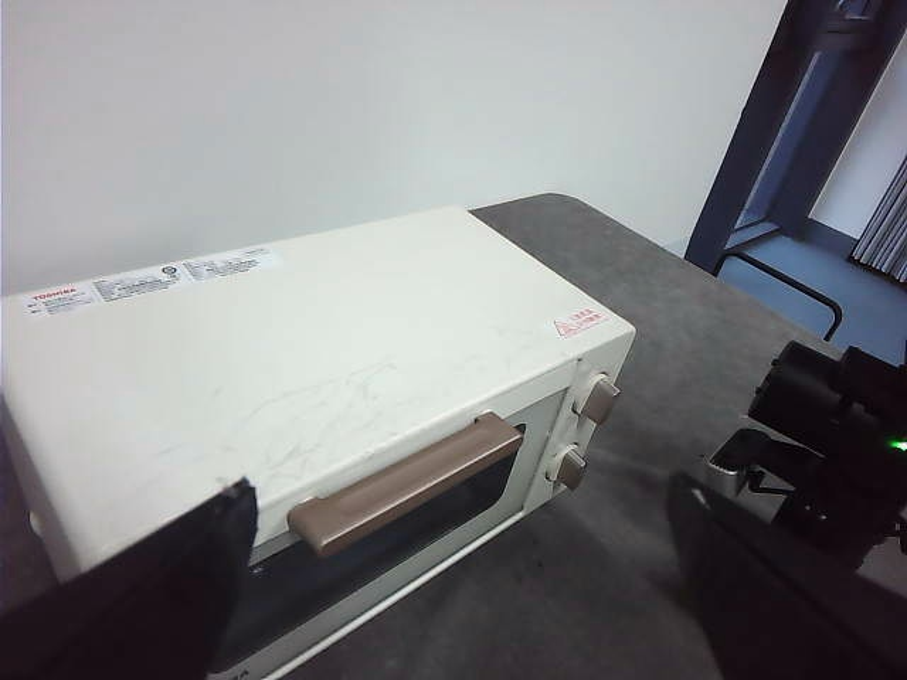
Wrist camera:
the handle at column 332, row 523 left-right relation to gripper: left
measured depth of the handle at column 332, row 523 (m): 0.30
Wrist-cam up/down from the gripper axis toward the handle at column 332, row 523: down
